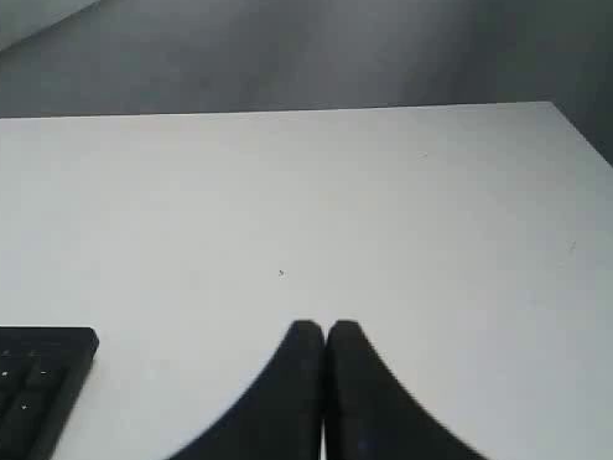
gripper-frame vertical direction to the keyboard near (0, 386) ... down
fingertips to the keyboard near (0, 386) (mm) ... 266
